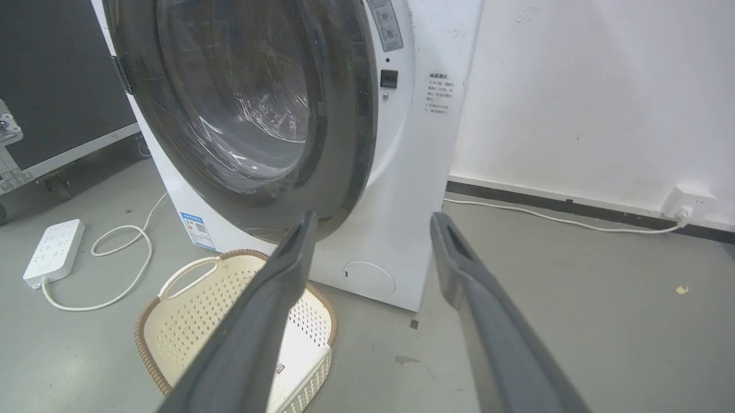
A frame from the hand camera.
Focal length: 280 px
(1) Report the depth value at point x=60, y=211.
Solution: 92.5 cm
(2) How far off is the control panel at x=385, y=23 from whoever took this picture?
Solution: 32.8 cm
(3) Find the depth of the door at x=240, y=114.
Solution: 50.3 cm
